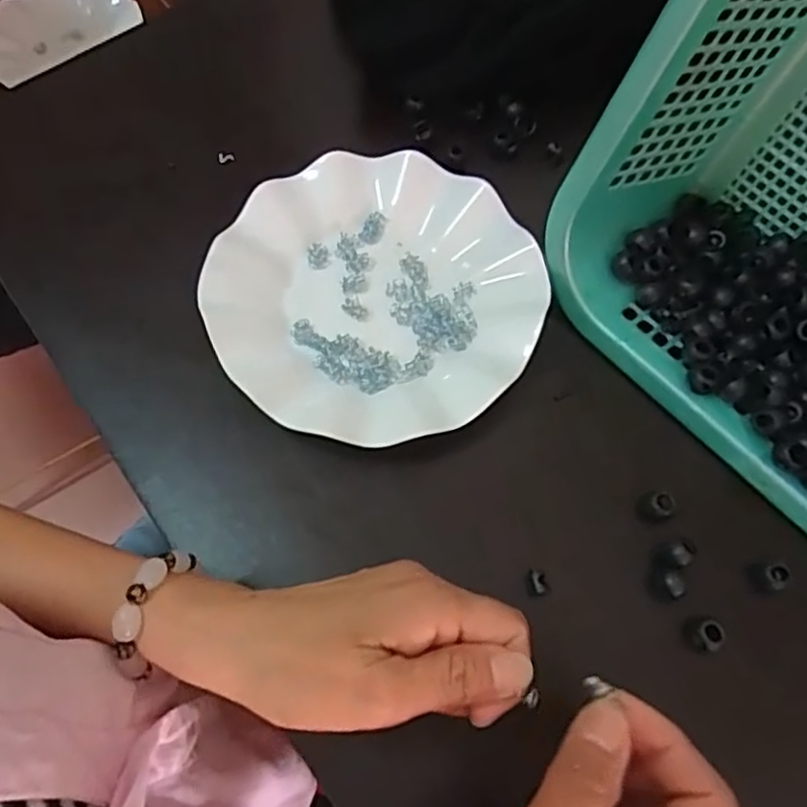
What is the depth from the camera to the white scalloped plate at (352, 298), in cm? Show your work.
Edges: (197, 298), (552, 298)
Actual span across the line of sight ≈ 20.4 cm
Apparent span = 552 - 197 = 355 px
Focal length ≈ 670 px
Depth = focal length · actual span / apparent span = 670 · 20.4 / 355 = 38.5 cm
